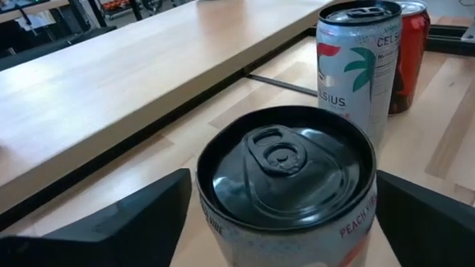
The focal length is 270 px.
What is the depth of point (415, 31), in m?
0.263
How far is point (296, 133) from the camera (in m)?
0.091
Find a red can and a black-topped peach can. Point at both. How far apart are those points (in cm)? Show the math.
Red can: pixel (410, 53), depth ~ 27.5 cm
Black-topped peach can: pixel (287, 193), depth ~ 7.3 cm
Difference across the image ~ 18.2 cm
Depth difference = 27.5 - 7.3 = 20.2 cm
Straight-line distance = sqrt(difference across the image**2 + depth difference**2) = sqrt(18.2**2 + 20.2**2) = 27.2 cm
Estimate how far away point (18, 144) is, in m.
0.134
